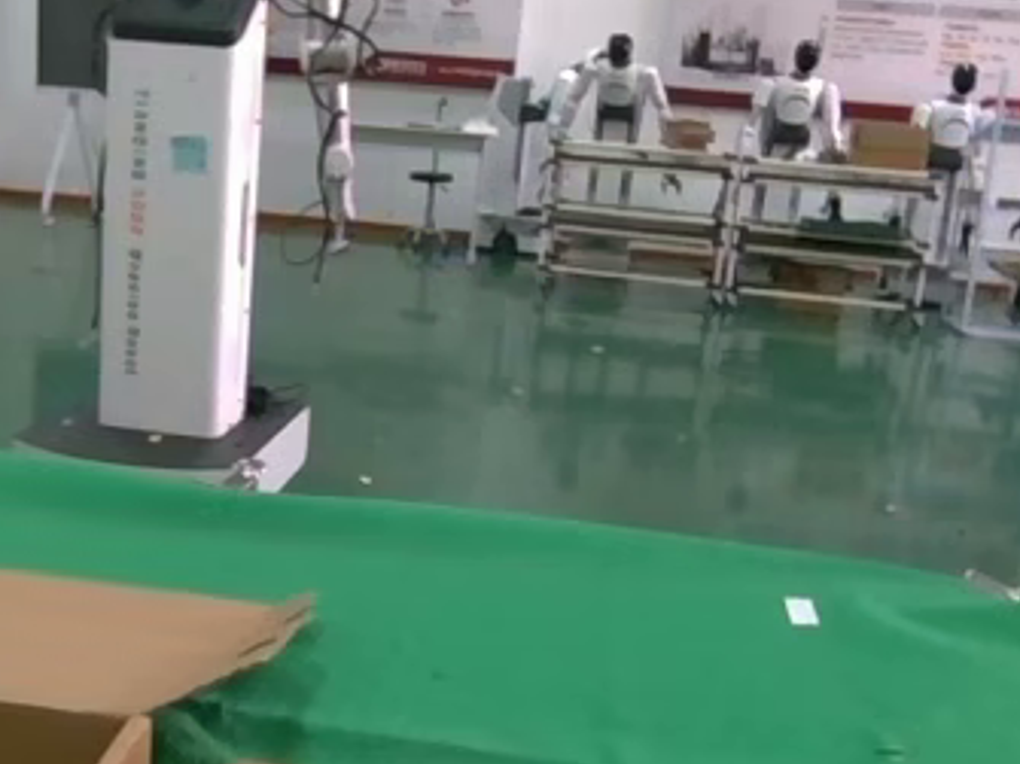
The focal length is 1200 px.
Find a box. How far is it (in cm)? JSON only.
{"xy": [881, 147], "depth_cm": 613.3}
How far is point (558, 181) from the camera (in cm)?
632.9
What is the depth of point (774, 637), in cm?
66.5
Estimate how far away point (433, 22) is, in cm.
663.2
